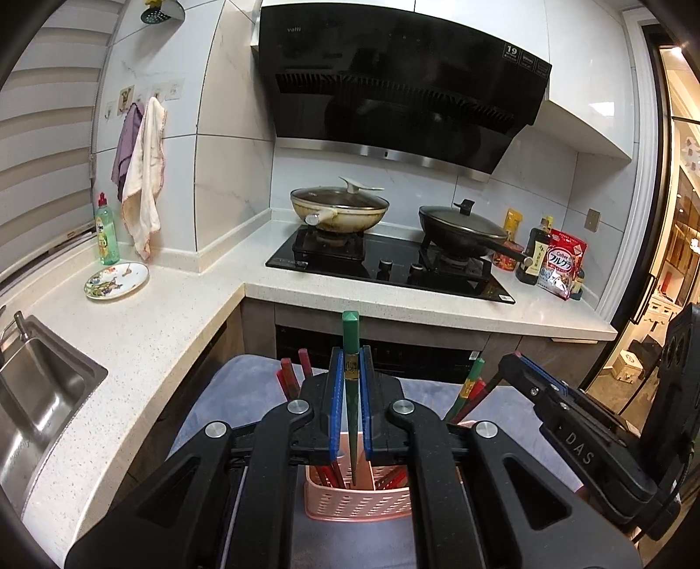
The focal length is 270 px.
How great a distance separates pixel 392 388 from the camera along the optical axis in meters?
0.09

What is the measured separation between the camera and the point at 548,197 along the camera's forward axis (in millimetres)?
1000

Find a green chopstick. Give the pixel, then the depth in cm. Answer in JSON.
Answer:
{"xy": [351, 332], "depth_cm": 11.5}

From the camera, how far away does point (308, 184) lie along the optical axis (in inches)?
42.43

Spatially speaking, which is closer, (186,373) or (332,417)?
(332,417)

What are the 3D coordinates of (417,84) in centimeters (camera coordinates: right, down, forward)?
(19.6, -59.1, 62.1)

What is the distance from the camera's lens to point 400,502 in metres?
0.21

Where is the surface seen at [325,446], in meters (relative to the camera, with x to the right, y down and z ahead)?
(-0.007, 0.047, 0.068)

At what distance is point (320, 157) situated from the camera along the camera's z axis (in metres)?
1.02

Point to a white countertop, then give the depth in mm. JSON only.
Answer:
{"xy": [131, 332], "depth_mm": 385}

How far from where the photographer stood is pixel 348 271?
2.449 feet

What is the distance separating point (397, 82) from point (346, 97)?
0.20 m

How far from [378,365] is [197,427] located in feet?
1.71

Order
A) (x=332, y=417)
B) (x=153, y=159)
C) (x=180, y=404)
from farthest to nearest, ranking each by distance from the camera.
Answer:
(x=153, y=159) → (x=180, y=404) → (x=332, y=417)

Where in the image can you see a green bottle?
(106,236)

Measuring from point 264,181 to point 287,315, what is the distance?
24.59 inches

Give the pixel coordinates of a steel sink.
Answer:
(34, 402)

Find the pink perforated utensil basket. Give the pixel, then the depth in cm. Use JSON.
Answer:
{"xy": [359, 503], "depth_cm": 19.9}

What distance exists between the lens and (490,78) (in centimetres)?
53.8

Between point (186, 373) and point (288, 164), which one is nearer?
point (186, 373)

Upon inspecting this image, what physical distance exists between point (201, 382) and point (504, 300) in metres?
0.82

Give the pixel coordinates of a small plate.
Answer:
(116, 280)

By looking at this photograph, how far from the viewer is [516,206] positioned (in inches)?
41.11
